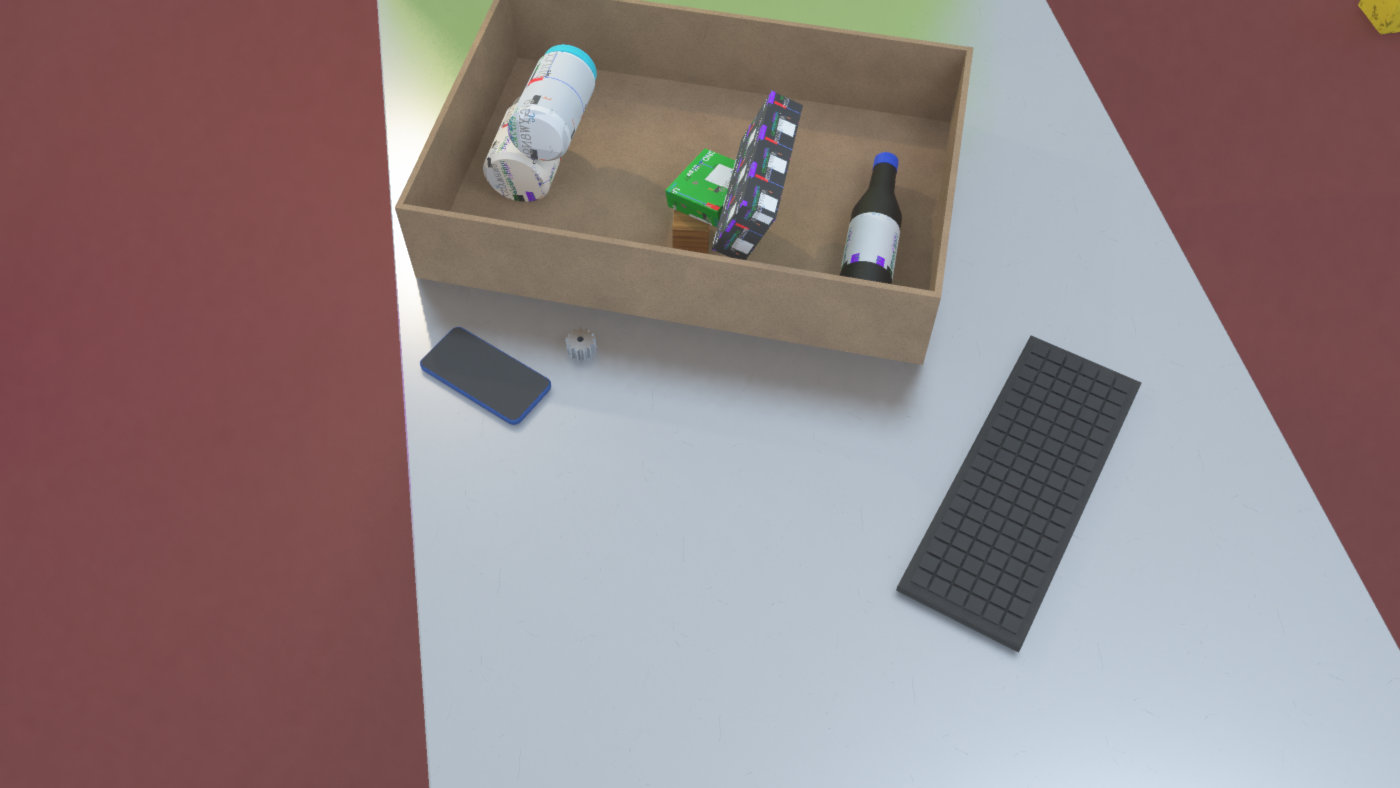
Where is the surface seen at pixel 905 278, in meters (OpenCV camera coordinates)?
(0.242, -0.136, 1.428)

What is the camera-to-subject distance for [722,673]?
3.798 ft

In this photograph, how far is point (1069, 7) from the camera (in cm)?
295.5

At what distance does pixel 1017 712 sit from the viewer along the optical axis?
1137 mm

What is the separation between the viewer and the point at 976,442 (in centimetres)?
128.8

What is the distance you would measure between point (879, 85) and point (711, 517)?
2.099 ft

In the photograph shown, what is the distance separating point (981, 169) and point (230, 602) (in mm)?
1427

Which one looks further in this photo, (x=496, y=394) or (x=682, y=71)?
(x=682, y=71)

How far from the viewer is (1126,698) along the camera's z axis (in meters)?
1.145

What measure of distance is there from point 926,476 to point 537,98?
60.7 centimetres

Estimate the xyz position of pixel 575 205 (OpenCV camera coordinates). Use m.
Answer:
(-0.153, -0.232, 1.491)

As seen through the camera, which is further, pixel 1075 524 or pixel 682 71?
pixel 682 71

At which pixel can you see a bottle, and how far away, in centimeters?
(874, 226), 139.3 centimeters

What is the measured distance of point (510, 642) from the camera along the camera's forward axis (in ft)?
3.854

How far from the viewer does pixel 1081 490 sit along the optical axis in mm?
1252

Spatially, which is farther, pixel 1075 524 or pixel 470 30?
pixel 470 30

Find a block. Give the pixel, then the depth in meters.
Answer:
(690, 233), 1.418 meters

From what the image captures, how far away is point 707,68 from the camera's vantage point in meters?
1.588

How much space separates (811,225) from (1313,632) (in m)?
0.701
